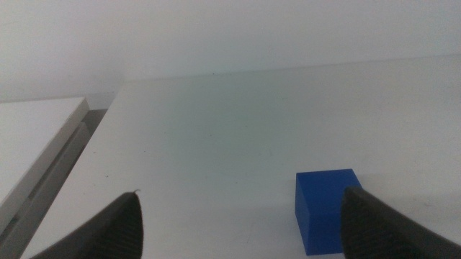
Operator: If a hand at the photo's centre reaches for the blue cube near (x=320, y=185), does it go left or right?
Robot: right
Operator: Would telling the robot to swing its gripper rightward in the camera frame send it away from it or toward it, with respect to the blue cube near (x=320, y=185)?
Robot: toward it
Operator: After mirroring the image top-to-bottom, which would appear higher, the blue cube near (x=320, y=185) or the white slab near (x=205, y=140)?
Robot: the blue cube
